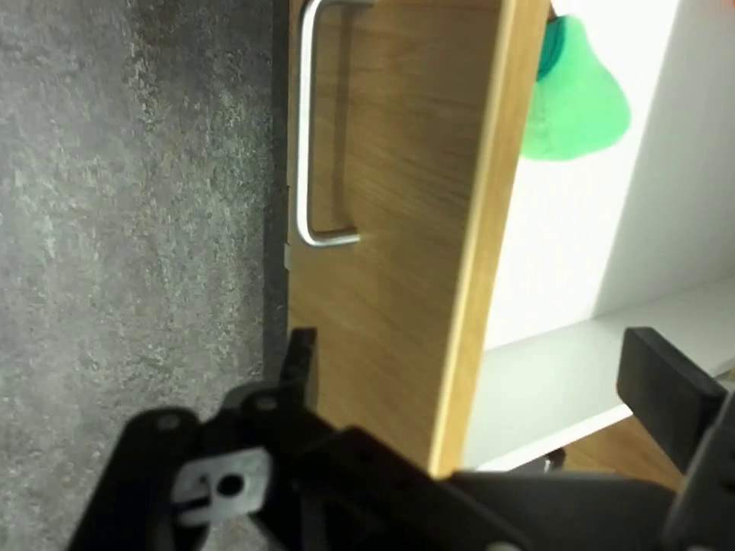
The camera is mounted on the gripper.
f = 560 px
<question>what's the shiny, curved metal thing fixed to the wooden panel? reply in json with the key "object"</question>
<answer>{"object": "handle"}</answer>
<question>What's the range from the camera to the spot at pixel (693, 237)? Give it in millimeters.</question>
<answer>533</answer>
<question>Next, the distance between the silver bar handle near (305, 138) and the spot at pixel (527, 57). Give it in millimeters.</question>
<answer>98</answer>
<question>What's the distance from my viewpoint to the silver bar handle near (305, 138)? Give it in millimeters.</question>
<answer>241</answer>
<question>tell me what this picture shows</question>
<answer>a black gripper is positioned at an open wooden-fronted drawer with a white interior and a soft-looking green item inside, next to a mottled grey surface.</answer>
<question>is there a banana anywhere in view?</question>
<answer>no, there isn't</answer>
